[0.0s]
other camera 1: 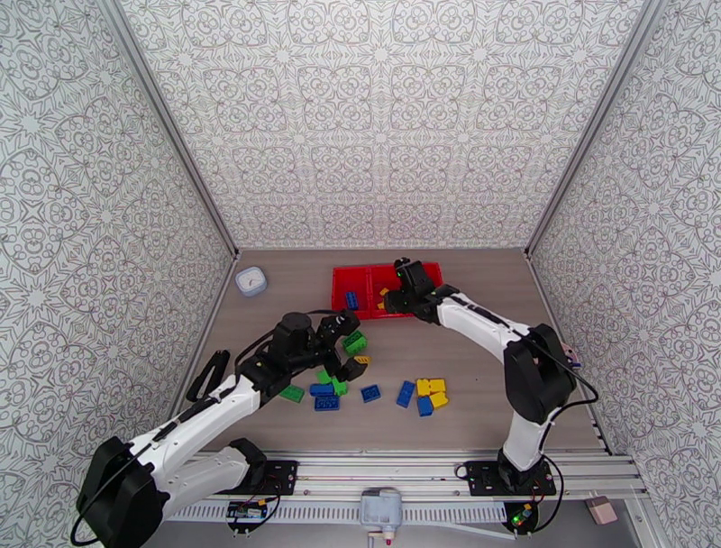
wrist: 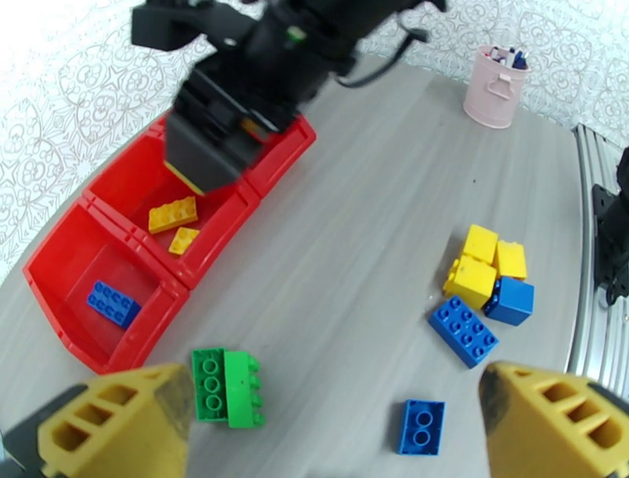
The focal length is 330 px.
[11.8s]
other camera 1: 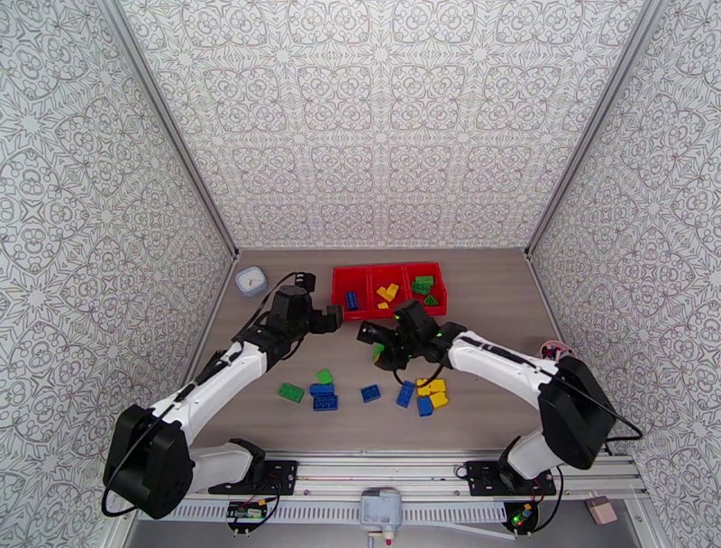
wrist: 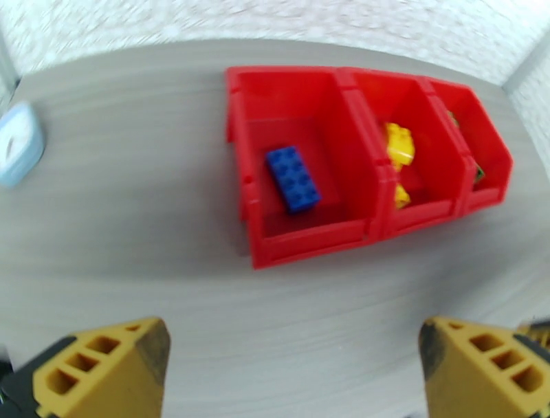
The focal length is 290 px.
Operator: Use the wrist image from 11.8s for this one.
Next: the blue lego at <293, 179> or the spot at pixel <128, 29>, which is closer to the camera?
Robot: the blue lego at <293, 179>
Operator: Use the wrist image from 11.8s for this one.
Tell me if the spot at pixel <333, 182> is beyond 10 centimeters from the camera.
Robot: yes
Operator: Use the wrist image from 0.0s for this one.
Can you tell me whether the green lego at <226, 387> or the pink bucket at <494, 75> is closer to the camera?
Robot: the green lego
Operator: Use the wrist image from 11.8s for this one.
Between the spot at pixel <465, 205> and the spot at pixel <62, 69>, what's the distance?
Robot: 61.1 centimeters
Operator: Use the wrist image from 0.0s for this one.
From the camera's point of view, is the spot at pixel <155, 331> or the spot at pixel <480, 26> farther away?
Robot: the spot at pixel <480, 26>
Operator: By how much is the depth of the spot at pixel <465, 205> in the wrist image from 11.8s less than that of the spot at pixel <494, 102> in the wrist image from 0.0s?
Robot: 14.9 centimeters
